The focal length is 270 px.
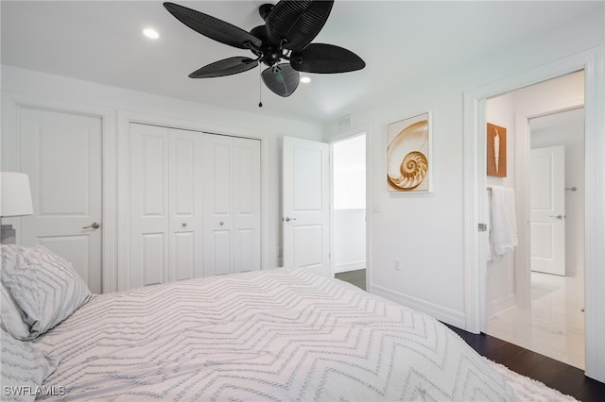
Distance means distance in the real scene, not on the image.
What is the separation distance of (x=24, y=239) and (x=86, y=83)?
1.59 meters

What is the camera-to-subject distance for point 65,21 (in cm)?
183

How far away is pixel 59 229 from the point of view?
2.66m

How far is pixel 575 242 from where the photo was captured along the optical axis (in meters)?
4.32

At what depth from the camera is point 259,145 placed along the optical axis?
12.5 feet

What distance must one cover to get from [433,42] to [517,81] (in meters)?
0.74

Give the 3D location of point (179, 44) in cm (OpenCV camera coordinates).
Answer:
(-95, -121, 210)

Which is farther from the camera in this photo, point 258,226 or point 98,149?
point 258,226

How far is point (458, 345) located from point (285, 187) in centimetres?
283

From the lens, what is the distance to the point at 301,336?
1030 mm

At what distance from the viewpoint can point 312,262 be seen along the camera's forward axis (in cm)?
390

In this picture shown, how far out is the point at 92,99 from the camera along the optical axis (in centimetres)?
275

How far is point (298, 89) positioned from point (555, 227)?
4.67m

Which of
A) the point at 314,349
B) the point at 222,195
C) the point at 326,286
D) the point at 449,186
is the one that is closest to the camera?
the point at 314,349

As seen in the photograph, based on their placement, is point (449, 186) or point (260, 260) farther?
point (260, 260)

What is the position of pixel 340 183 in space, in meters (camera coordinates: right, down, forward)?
(0.81, -0.37, 5.76)

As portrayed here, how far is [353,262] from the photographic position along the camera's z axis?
4.92 m

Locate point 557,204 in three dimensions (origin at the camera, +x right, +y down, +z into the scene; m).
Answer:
(4.08, 0.05, 4.36)

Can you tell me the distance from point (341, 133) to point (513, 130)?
6.64ft

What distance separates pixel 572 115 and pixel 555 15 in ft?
11.1

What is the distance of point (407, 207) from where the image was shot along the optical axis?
2.99 meters

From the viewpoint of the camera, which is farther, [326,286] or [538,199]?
[538,199]

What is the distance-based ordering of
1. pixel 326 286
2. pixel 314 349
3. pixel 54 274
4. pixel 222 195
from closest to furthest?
pixel 314 349
pixel 54 274
pixel 326 286
pixel 222 195
